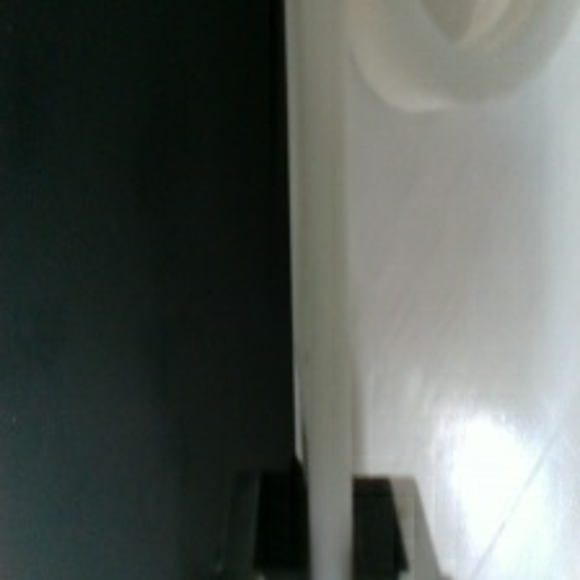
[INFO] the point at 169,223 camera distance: 10.0 centimeters.
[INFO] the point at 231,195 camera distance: 10.0 centimeters.
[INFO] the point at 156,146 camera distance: 9.8 centimeters.
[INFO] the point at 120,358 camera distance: 10.4 centimeters.
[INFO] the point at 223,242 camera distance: 10.1 centimeters.
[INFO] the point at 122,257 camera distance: 10.1 centimeters.
